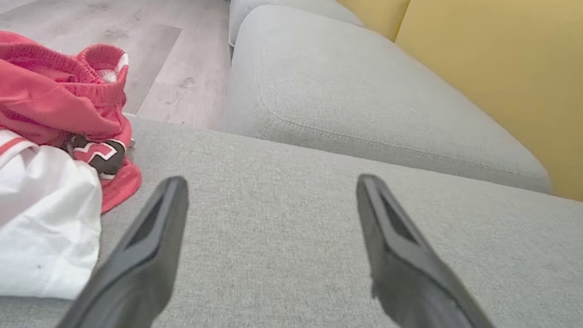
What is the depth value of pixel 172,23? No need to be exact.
approximately 91 in
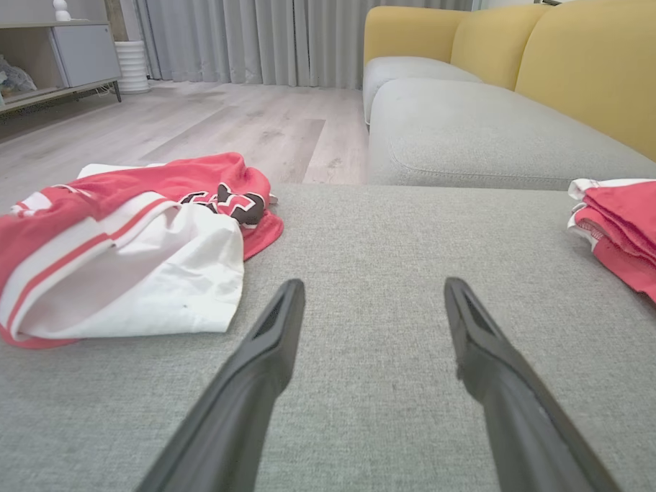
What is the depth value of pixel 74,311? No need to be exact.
approximately 7 in
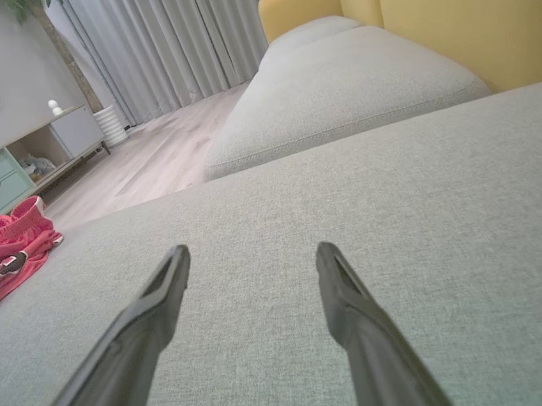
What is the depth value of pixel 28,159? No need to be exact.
approximately 91 in
